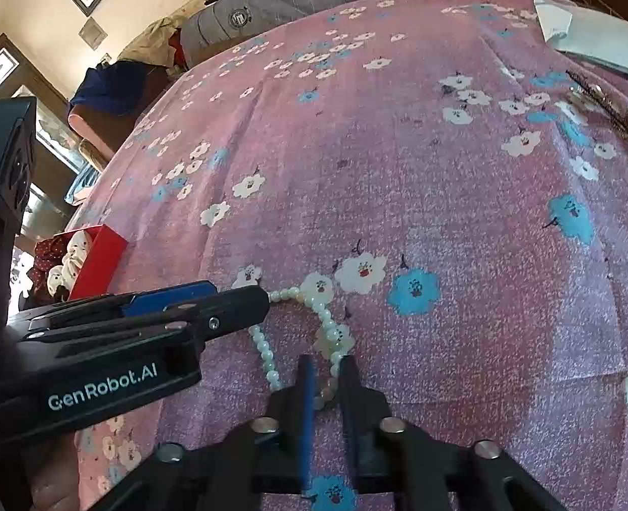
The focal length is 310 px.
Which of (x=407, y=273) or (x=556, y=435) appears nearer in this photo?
(x=556, y=435)

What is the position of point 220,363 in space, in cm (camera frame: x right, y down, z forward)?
(-5.2, 5.9, 15.9)

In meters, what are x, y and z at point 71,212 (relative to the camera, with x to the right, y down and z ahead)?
(-2.852, -0.586, 2.804)

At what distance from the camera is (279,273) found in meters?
0.174

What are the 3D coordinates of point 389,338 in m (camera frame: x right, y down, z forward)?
(0.033, 0.036, 0.128)

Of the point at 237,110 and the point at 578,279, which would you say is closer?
the point at 578,279

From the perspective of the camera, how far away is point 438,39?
0.249m

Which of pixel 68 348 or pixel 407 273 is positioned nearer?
pixel 68 348

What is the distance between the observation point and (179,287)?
0.164 m

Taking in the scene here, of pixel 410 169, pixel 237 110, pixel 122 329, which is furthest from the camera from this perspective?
pixel 237 110

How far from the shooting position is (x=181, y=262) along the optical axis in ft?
0.724

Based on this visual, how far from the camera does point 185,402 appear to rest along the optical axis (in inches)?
6.09

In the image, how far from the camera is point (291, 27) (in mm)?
462

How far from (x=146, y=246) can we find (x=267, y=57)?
34.0 cm

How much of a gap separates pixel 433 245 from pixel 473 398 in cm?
7.3

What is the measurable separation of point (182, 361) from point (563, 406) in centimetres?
13.7

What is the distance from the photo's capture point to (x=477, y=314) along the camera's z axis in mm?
117

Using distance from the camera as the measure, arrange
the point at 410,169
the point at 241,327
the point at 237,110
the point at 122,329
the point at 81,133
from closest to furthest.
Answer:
the point at 122,329, the point at 241,327, the point at 410,169, the point at 237,110, the point at 81,133

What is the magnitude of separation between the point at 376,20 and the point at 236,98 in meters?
0.225

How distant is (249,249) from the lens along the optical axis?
0.637 feet

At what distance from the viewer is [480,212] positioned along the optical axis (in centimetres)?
14.0

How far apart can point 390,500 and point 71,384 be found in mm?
118

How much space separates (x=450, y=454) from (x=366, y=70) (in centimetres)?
30.4
